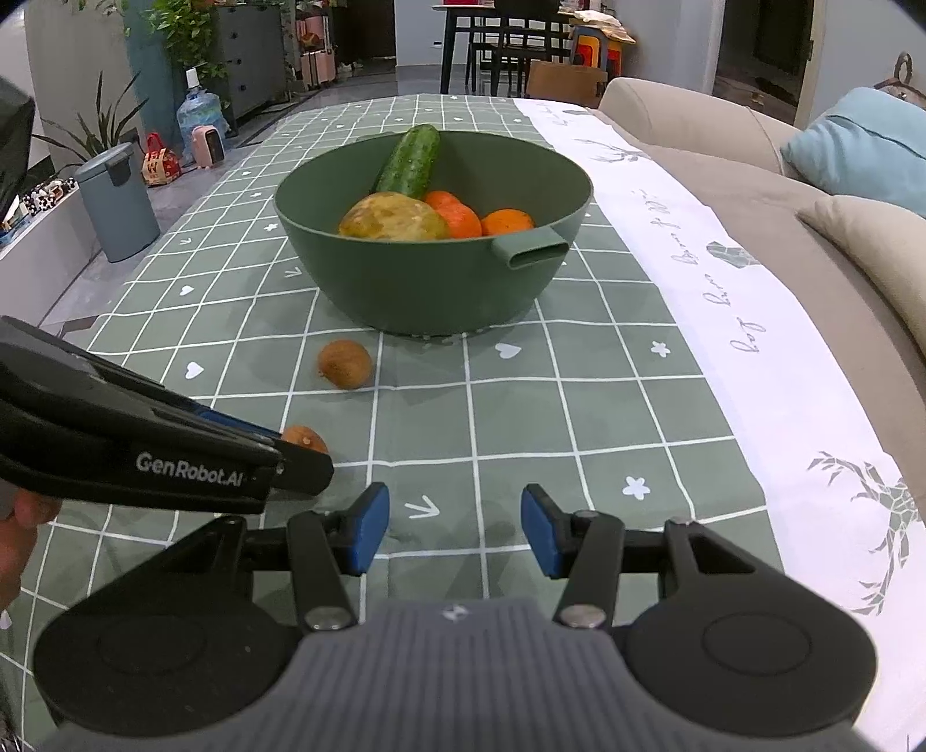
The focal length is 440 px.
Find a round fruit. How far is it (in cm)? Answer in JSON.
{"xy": [345, 361], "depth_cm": 21.3}
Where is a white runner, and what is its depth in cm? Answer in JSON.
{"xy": [798, 421], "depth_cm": 21.1}
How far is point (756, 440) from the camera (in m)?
0.203
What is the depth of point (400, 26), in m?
3.336
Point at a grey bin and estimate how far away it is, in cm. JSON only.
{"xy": [114, 191], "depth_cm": 99.9}
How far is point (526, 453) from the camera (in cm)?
20.2
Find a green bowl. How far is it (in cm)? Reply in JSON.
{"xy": [438, 286], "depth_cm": 19.9}
